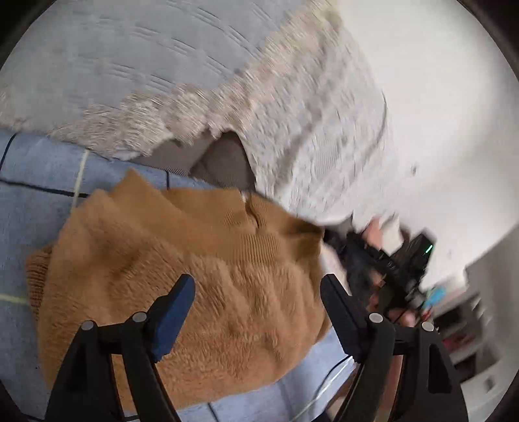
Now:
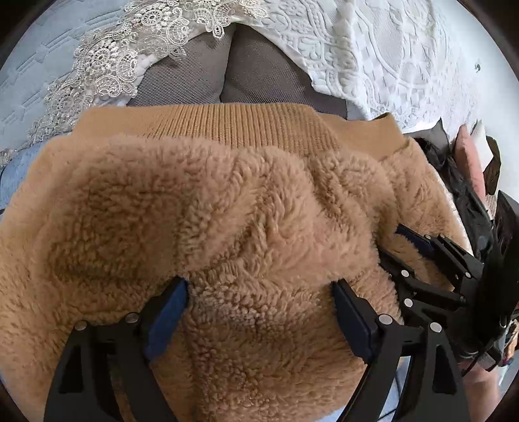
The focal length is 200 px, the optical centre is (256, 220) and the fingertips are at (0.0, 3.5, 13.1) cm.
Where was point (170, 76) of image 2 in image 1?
[173, 151]
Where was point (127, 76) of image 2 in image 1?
[151, 141]
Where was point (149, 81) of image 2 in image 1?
[160, 149]
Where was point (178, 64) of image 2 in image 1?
[182, 145]
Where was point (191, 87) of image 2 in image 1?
[179, 160]
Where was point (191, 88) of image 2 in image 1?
[179, 160]
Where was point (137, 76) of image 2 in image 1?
[156, 144]
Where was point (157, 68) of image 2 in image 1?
[170, 143]
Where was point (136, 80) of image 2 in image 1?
[154, 146]
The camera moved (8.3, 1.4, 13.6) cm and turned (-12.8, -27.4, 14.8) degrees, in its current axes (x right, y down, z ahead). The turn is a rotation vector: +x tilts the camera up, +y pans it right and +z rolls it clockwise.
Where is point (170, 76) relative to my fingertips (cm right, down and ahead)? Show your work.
Same point in image 1: (173, 151)
Lens distortion: too large to triangulate
Estimated depth ≈ 19.6 cm
Right of the camera ≈ -11.5 cm
Down from the camera ≈ -19.2 cm
Offset = (right, down, depth) − fingertips = (-11.5, -19.2, 19.6) − (0.0, 3.5, 13.1) = (-11.5, -22.7, 6.5) cm
If I closed now, would that point be between the fingertips? no
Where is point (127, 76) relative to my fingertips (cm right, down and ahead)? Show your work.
Same point in image 1: (151, 141)
Lens distortion: too large to triangulate
Estimated depth ≈ 15.7 cm
Right of the camera ≈ -15.7 cm
Down from the camera ≈ -17.6 cm
Offset = (right, down, depth) − fingertips = (-15.7, -17.6, 15.7) − (0.0, 3.5, 13.1) = (-15.7, -21.1, 2.6) cm
If I closed now, would that point be between the fingertips? no
